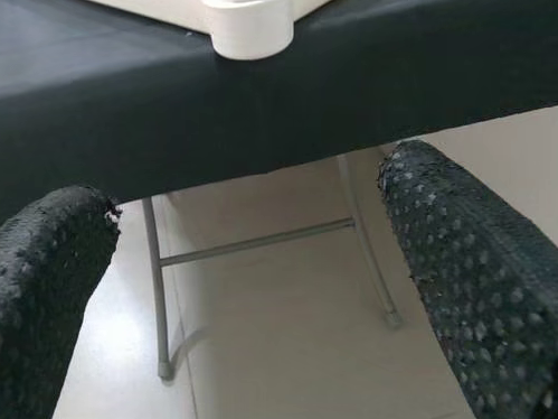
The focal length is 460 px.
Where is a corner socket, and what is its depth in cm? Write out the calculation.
Pixel: (248, 5)
Endpoints: (211, 30), (293, 16)
Apparent span = √((293 − 211)² + (30 − 16)²) = 83 px
True span ≈ 4.7 cm
Distance from the camera = focal length × true span ÷ apparent span = 460 × 4.7 ÷ 83 = 26.0 cm
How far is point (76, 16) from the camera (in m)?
0.378
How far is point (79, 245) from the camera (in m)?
0.081
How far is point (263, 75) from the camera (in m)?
0.269
